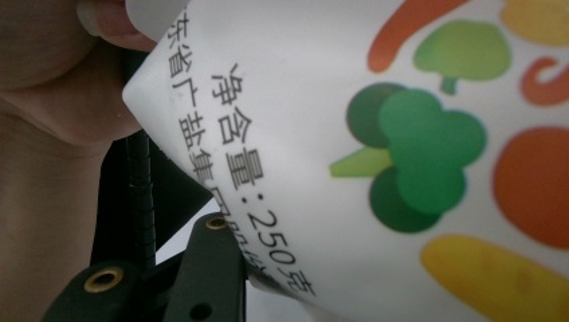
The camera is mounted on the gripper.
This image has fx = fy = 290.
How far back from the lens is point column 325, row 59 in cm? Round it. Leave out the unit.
5
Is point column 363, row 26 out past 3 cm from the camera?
Yes
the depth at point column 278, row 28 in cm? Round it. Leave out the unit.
6
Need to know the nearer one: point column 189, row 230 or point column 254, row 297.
point column 254, row 297
